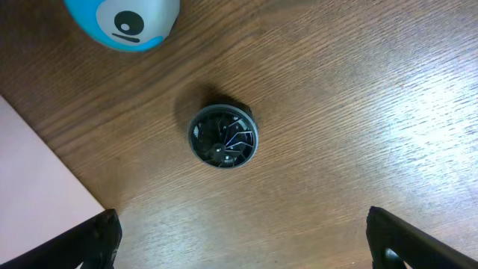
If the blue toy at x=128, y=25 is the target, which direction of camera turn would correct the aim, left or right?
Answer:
Left
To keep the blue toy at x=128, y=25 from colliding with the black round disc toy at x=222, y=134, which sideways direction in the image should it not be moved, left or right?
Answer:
Right
